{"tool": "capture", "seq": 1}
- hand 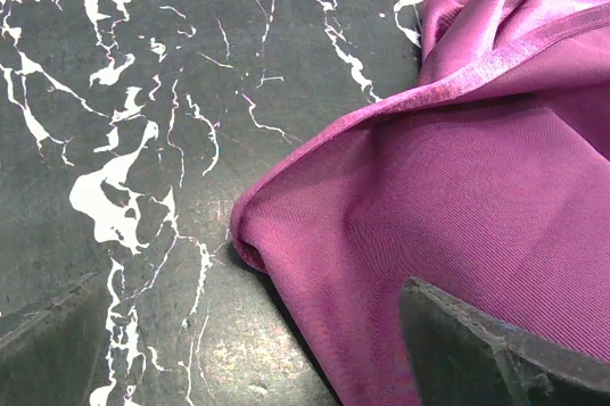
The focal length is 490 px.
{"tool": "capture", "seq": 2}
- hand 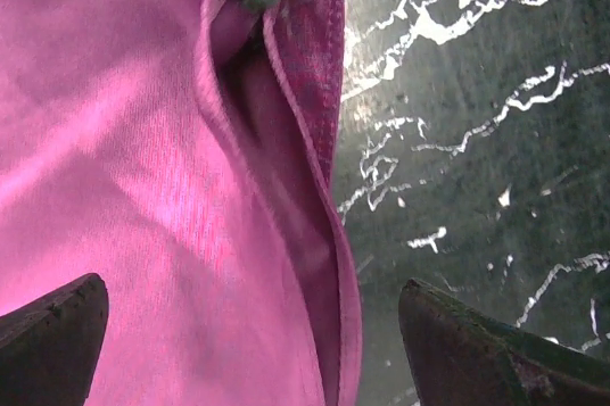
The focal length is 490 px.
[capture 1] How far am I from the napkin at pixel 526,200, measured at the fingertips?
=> 8.0 centimeters
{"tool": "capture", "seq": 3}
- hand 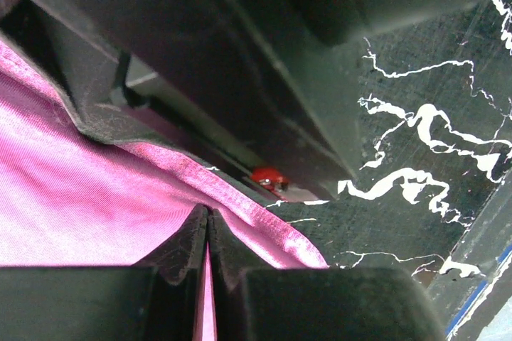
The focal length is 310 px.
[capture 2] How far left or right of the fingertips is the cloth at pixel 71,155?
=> 6.6 centimeters left
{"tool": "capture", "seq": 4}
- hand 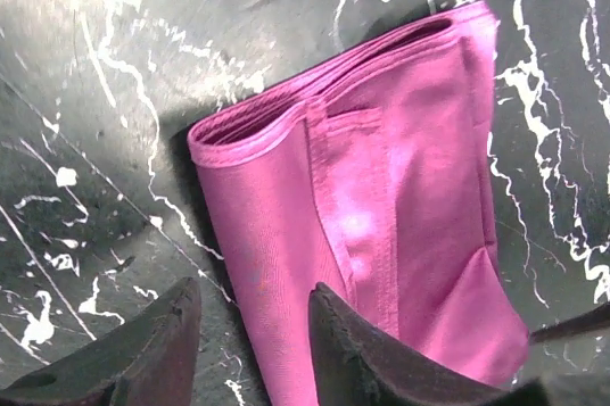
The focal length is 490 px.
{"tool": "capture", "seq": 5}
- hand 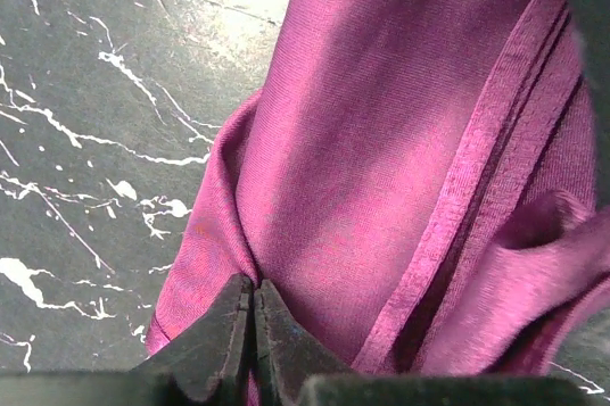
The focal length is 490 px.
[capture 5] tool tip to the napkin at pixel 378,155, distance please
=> 5.3 centimeters
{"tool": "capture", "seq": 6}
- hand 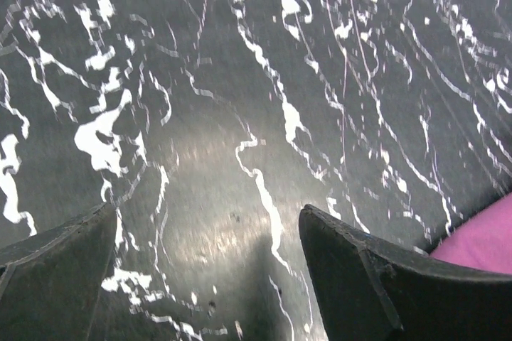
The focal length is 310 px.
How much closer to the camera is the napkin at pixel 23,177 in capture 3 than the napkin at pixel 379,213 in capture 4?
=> 9.7 centimeters
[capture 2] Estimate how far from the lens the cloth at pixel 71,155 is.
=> 17.7 centimeters
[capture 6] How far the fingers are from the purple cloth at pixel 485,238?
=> 15.7 centimeters
